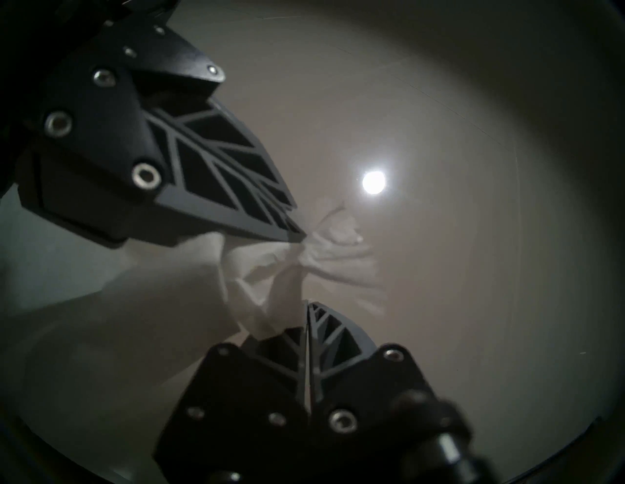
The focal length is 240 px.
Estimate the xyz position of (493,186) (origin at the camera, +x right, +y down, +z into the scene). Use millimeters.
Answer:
(240, -69, 279)

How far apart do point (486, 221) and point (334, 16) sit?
2.440 feet

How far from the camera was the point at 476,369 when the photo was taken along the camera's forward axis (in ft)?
0.47

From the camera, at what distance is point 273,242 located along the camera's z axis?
0.08 meters

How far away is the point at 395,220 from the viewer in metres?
0.20

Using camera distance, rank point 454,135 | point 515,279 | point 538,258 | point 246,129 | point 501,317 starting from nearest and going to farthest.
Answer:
point 246,129, point 501,317, point 515,279, point 538,258, point 454,135

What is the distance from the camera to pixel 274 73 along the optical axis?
0.30 m

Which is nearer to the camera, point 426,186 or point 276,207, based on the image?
point 276,207

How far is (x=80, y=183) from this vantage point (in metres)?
0.04

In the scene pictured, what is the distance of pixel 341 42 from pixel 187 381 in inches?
24.34

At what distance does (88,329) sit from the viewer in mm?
106

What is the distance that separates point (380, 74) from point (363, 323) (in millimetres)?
444

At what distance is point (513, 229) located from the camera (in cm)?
24.1

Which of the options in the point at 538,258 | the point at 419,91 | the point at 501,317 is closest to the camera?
the point at 501,317

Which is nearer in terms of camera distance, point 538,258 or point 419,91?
point 538,258

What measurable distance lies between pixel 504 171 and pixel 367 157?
0.801 feet

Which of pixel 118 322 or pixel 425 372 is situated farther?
pixel 425 372

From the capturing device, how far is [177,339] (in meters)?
0.11

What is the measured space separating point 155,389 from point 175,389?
0.033 ft

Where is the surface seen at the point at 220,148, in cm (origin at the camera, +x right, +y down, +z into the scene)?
(-2.6, -2.7, 6.7)

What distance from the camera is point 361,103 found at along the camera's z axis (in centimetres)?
30.9

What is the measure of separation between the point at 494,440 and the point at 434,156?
0.948ft

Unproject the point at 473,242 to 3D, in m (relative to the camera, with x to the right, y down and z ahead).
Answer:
(0.156, 0.002, 0.210)
